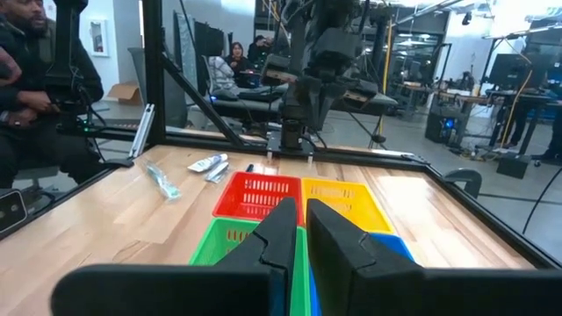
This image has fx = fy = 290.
How should the TCP move vertically in its camera image, up or down, to point straight at the green basket located at <226, 232>? down
What is the Euclidean distance from the gripper fingertips to the yellow basket located at <348, 197>, in metres? Leave out the unit. 0.398
sideways move needed to align with the red basket located at <256, 191>, in metres? Leave out the unit. Count right as positive. -0.051
Measure the sideways offset of the green basket located at <226, 232> from the jaws. Measure in metres. Leave out the unit. Use signs: + is right. -0.075
Give me the depth of the red basket located at <256, 191>. Measure in metres. Leave out the unit. 0.490
